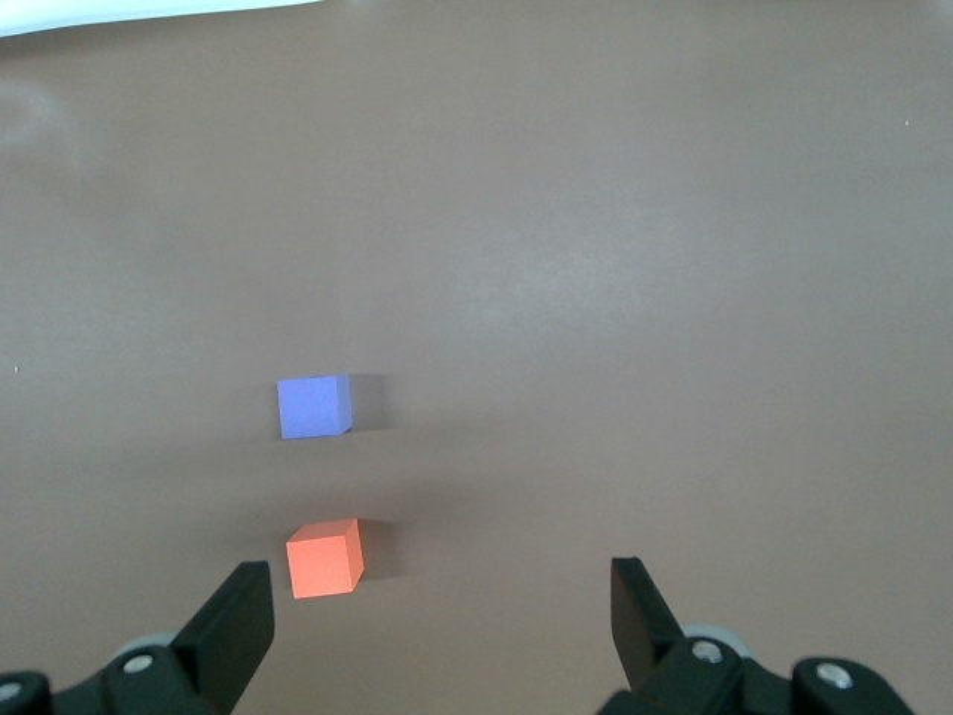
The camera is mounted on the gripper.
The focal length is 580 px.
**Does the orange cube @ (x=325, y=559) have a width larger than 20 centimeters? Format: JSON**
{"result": false}

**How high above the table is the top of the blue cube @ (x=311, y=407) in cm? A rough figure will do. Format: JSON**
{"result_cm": 6}

